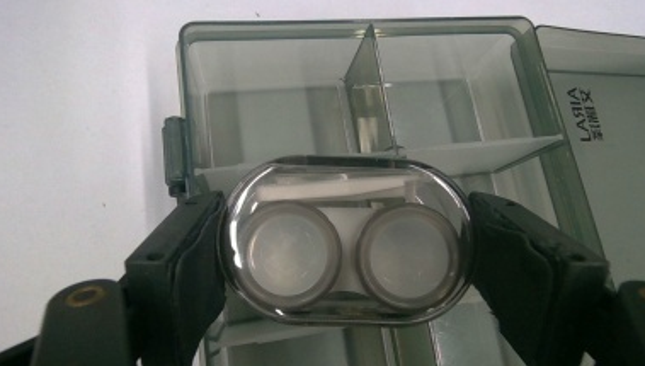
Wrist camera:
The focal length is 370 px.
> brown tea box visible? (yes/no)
no
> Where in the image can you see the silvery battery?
no silvery battery visible
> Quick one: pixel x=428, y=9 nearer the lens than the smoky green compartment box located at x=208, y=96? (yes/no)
no
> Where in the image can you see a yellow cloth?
no yellow cloth in this image
